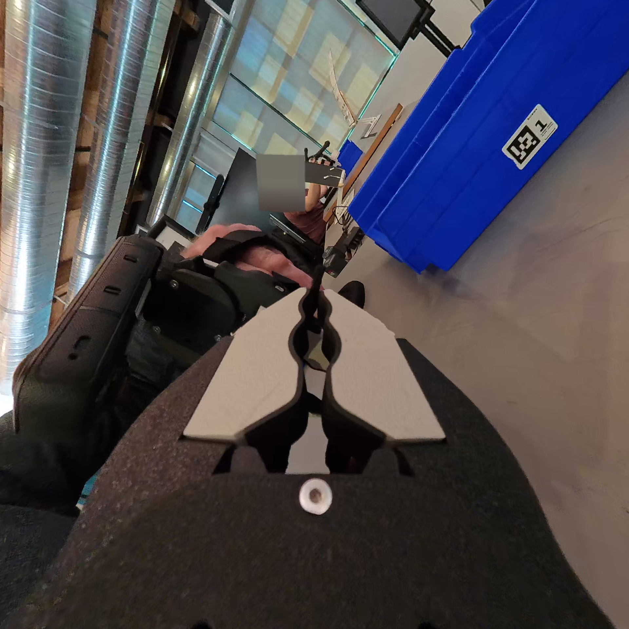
How far off is point 585,398 from whoever took this picture?
[1] 0.299 m [2] 0.062 m [3] 0.136 m
Answer: [3]
How far off is point 217,172 from whoever took this picture?
[1] 4.506 m [2] 8.568 m [3] 1.246 m [4] 2.369 m
Answer: [1]
How far off is point 332,195 from whoever took this picture?
[1] 2.929 m [2] 2.059 m
Answer: [2]
How far off is point 220,95 from whoever took this picture?
[1] 4.181 m [2] 7.986 m [3] 15.255 m
Answer: [1]
How far off is point 576,422 from whoever took this picture?
[1] 0.135 m [2] 0.081 m
Answer: [1]
How far off is point 9,536 from whoever took this picture?
[1] 0.118 m [2] 0.243 m
Answer: [2]
Taking depth into account, what's the distance between point 576,422 and point 332,195?
[1] 1.159 m [2] 7.522 m [3] 4.033 m [4] 2.162 m
Answer: [4]
Tell me the distance between the camera and point 378,276.
[1] 0.988 m [2] 0.455 m
Answer: [2]
